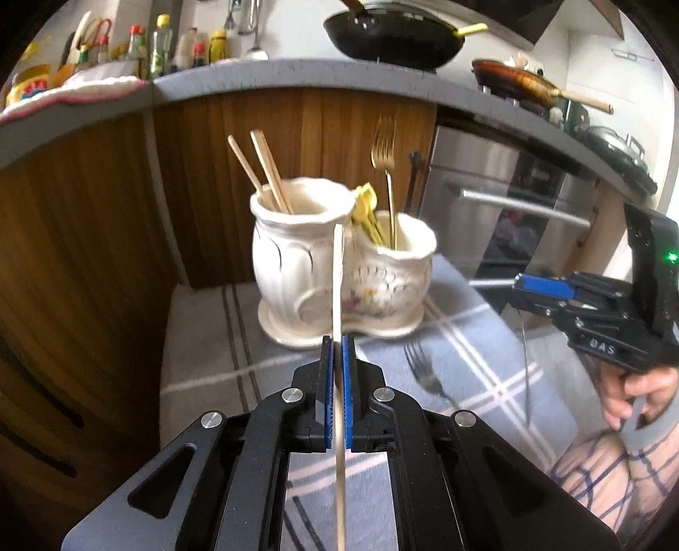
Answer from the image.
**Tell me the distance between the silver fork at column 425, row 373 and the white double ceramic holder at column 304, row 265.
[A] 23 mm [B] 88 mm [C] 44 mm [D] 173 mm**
D

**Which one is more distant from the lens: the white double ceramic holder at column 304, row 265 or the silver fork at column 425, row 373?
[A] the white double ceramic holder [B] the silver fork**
B

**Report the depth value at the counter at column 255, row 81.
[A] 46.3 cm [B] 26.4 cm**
B

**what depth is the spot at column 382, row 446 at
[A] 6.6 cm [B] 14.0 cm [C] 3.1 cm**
A

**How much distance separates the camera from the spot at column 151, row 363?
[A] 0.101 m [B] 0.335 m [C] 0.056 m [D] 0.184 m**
B

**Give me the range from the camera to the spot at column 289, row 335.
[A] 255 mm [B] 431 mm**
A

